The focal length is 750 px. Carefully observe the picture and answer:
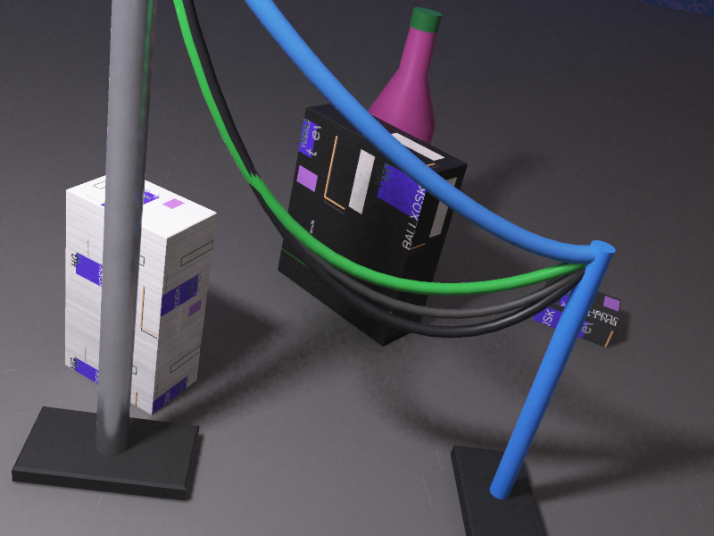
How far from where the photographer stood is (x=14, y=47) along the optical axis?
1307mm

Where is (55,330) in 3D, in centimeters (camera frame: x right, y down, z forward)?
(-27.7, 5.7, 68.8)

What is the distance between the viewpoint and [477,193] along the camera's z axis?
46.03 inches

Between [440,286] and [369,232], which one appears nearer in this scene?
[440,286]

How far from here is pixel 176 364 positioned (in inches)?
24.48

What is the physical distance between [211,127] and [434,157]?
574 millimetres

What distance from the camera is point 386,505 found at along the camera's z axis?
1.932 ft

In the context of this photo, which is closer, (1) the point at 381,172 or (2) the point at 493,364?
(1) the point at 381,172

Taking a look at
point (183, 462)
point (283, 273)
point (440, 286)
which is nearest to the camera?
point (440, 286)

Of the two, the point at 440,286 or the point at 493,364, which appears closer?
the point at 440,286

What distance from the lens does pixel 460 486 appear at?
0.610 meters

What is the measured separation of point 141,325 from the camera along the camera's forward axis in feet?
1.914

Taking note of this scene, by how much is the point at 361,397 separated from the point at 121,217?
0.319m

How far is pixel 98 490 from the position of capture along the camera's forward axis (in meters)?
0.543

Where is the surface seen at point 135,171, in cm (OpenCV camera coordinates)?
(-13.1, -5.7, 44.3)

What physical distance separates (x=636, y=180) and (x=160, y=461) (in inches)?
42.99

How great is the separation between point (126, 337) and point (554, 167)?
101.0 centimetres

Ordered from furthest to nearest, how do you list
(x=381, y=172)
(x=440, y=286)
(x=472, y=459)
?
1. (x=381, y=172)
2. (x=472, y=459)
3. (x=440, y=286)

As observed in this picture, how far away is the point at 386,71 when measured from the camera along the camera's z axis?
166.6 cm

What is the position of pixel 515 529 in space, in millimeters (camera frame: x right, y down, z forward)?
(122, 201, 575)

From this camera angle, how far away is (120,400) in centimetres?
53.1

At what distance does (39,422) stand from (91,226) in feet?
0.507

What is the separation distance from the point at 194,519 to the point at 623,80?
1.887 metres
